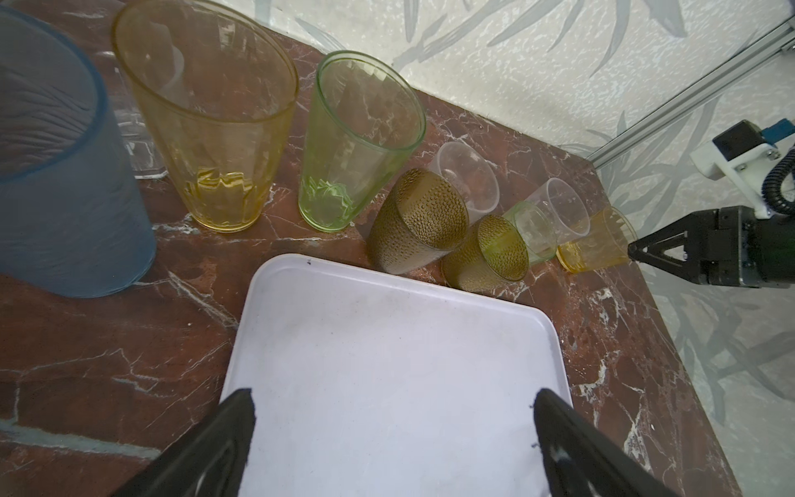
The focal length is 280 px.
**Question:** Sideways move to line up with the tray at (x=393, y=371), please. A rough figure will do. Use a full sentence.
**Answer:** The lateral offset of the tray at (x=393, y=371) from the gripper fingertips is 2 mm to the left.

**Question:** How much farther forward along the gripper's axis is the tray at (x=393, y=371) than the fingertips? A rough figure will do. Use a full sentence.
**Answer:** Along where the gripper points, the separation between its tips and the tray at (x=393, y=371) is 127 mm.

